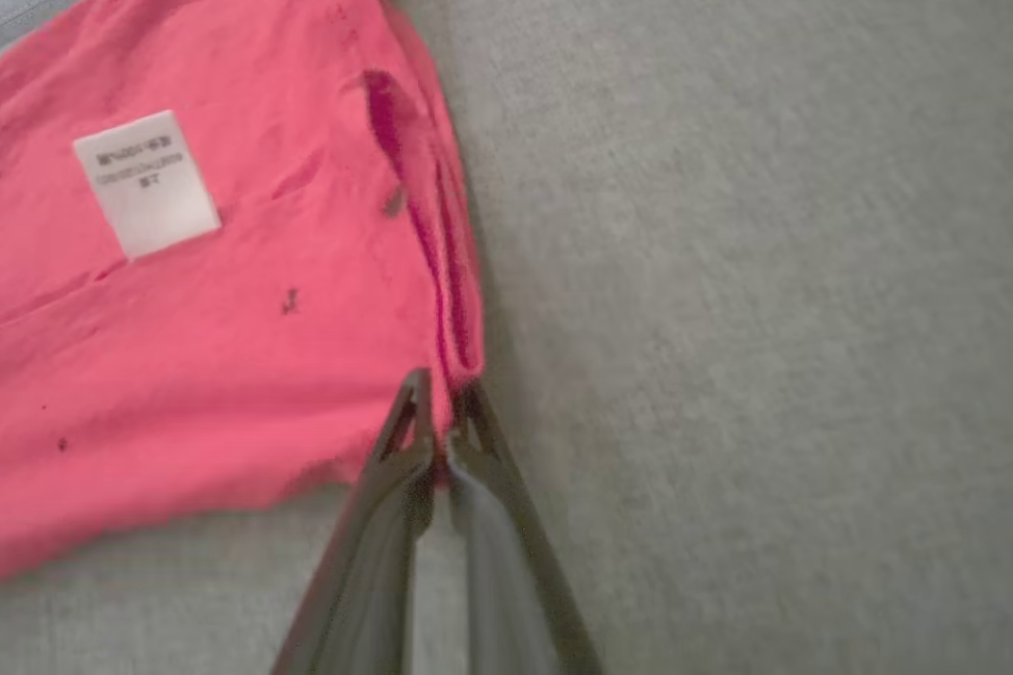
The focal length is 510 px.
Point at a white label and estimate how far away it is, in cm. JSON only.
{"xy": [146, 184], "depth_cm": 13.6}
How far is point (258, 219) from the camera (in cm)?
14.5
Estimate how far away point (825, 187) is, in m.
0.118
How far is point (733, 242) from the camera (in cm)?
11.9
